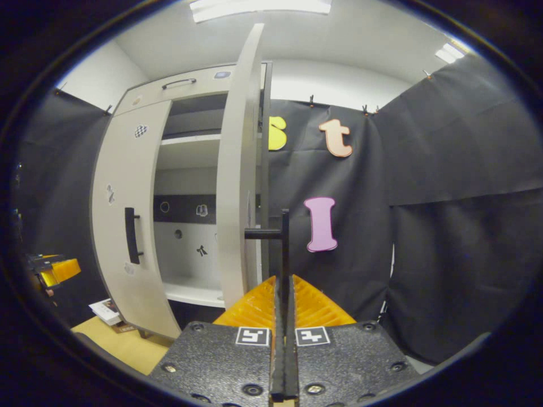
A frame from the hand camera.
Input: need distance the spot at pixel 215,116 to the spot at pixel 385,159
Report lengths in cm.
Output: 94.6
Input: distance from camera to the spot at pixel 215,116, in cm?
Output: 51.9
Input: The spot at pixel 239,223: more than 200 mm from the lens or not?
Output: no
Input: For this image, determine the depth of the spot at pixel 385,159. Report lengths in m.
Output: 0.902
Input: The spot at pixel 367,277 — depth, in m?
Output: 0.876
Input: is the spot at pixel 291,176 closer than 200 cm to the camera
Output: yes
